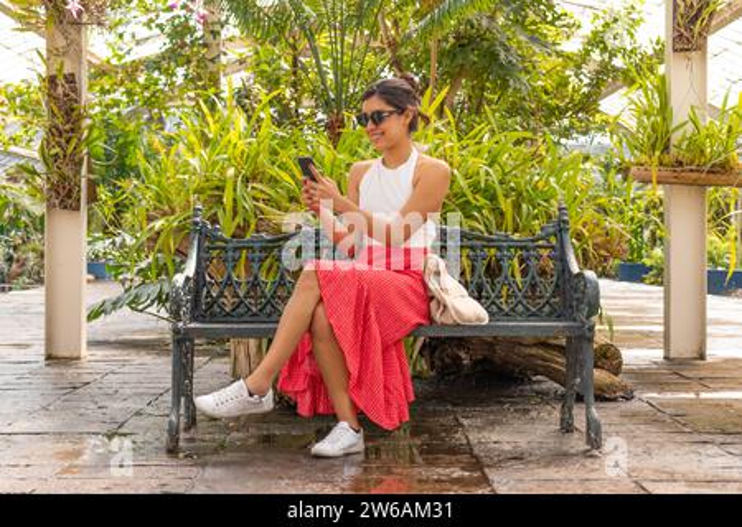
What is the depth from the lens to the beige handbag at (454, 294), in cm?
354.3
